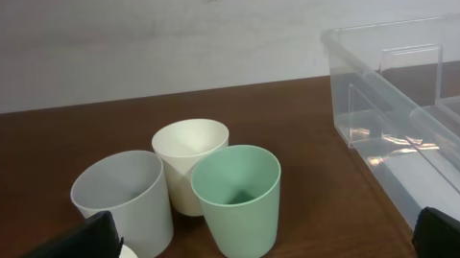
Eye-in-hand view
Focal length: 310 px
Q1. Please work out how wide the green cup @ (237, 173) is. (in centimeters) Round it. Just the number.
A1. 7

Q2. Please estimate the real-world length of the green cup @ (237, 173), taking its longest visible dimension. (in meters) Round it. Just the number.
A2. 0.10

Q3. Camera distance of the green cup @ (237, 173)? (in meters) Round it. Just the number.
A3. 0.31

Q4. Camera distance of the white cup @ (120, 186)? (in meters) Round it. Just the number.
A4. 0.30

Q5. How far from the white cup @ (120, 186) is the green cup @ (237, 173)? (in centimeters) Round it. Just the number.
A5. 12

